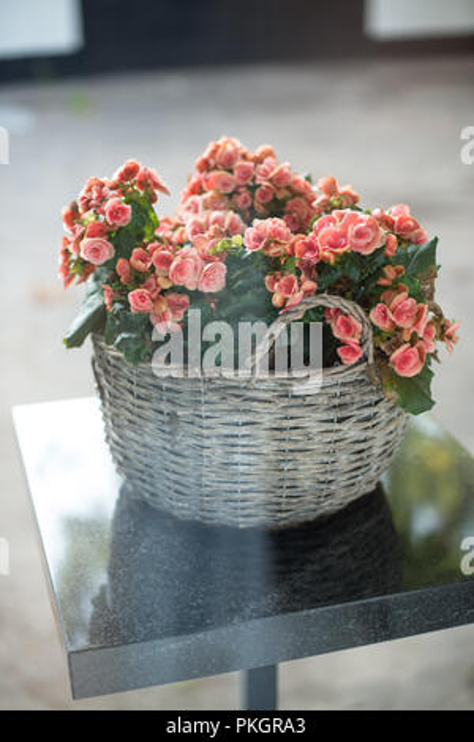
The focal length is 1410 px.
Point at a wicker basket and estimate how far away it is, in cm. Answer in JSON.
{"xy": [248, 434], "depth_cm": 141.6}
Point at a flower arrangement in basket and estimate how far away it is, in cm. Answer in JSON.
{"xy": [253, 278], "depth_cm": 141.5}
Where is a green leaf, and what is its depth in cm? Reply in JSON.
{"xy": [87, 313], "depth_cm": 148.8}
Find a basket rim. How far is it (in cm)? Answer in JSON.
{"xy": [234, 376], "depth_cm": 137.9}
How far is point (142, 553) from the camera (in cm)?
149.9
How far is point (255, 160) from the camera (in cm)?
163.7
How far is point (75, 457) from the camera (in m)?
1.69
